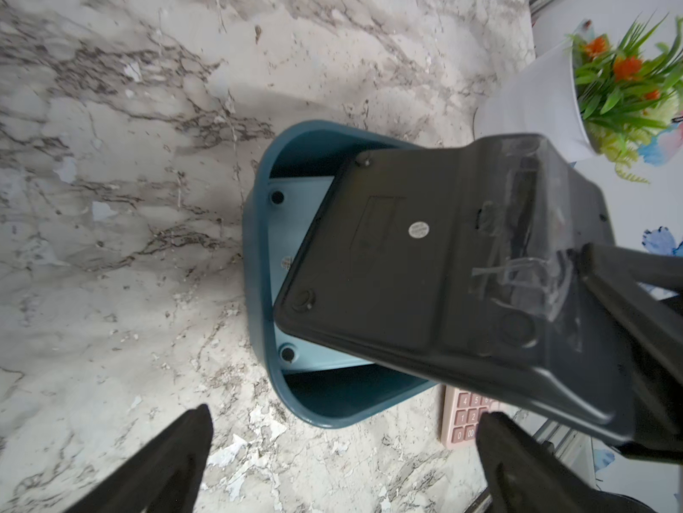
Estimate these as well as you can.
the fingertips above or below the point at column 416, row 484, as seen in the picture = above
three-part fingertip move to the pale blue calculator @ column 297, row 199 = left: 3 cm, up: 4 cm, forward: 12 cm
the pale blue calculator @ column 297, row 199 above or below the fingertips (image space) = above
